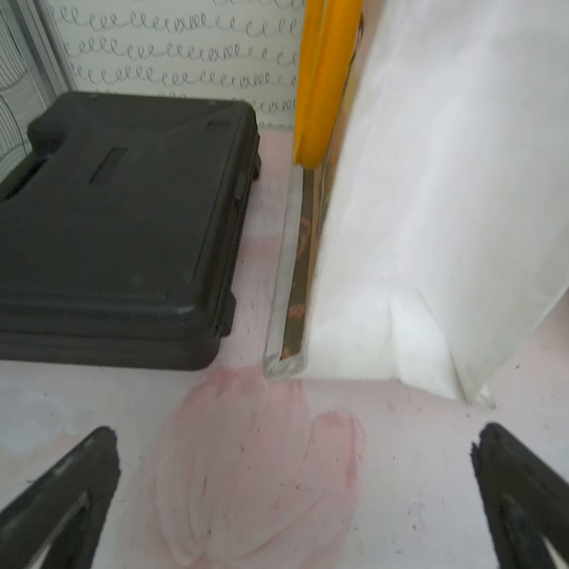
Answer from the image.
* **the black case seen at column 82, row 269 left or right of hand:** left
